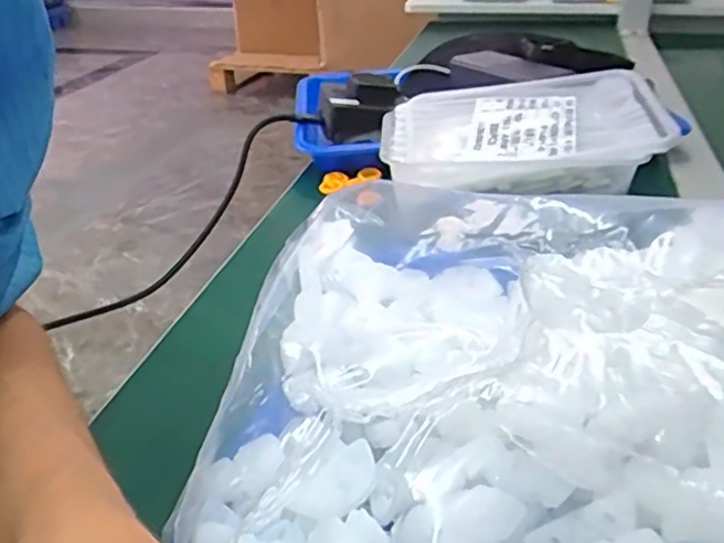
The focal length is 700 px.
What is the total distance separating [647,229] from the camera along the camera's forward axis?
283mm

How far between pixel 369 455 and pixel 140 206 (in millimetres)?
2009

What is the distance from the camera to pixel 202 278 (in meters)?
1.68

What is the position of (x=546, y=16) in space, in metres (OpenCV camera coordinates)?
(0.272, -0.377, 1.037)

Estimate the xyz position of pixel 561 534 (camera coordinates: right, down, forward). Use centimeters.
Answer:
(6.7, 8.8, 23.6)

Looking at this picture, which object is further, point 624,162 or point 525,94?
point 525,94

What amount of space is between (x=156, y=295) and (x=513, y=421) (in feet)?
4.80

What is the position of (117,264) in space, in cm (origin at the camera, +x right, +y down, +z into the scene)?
(-66.1, -2.0, 186.2)

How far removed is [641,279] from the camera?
0.27 m

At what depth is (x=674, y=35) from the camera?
996 mm

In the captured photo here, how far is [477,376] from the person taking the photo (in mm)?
255

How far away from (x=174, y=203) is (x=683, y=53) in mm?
1507

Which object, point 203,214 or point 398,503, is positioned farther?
point 203,214

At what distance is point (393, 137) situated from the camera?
50.5cm

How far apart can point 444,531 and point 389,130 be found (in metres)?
0.33

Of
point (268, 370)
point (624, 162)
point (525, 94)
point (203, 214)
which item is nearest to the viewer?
point (268, 370)

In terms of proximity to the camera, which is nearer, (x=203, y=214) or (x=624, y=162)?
(x=624, y=162)

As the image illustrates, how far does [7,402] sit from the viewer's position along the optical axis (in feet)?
0.76

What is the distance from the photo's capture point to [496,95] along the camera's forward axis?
1.682 feet

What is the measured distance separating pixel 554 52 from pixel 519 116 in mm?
200

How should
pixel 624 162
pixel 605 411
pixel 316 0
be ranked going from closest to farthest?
1. pixel 605 411
2. pixel 624 162
3. pixel 316 0

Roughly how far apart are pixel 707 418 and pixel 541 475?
0.188 feet

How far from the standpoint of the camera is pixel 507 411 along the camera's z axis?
0.829 ft
